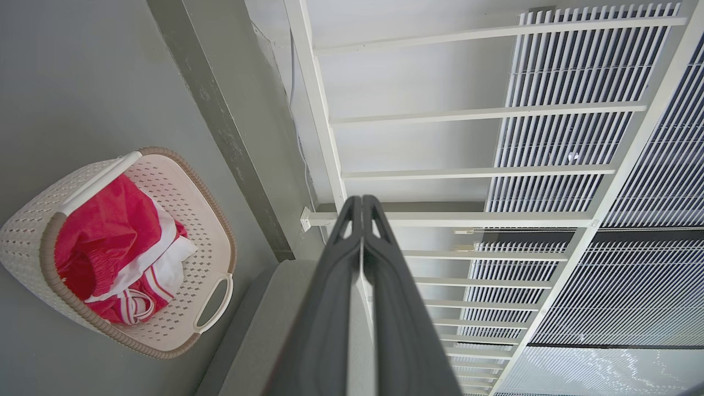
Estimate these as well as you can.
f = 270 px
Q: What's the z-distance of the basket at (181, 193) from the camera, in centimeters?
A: 44.1
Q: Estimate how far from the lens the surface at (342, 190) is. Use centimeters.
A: 88.5
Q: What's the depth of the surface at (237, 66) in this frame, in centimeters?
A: 64.5
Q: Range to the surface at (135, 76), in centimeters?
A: 46.3
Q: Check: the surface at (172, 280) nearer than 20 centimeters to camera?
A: No.
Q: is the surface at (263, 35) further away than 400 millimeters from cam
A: Yes.
